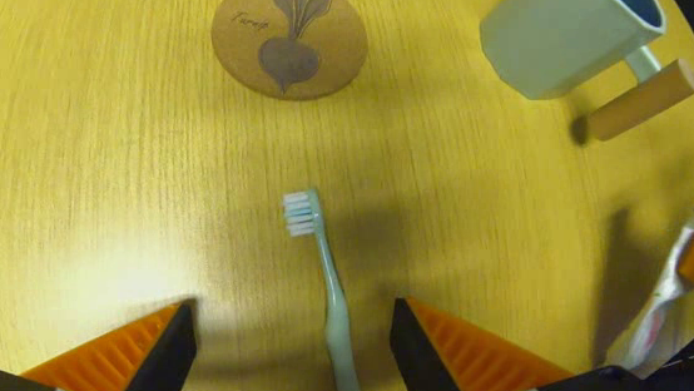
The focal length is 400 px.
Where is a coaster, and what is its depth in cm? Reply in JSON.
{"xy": [290, 28], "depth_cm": 20.6}
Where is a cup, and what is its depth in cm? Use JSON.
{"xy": [579, 21], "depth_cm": 15.5}
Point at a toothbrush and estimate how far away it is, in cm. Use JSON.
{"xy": [301, 203], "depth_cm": 17.3}
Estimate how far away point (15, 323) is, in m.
0.129
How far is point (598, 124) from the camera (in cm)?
19.0
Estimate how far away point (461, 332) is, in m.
0.117
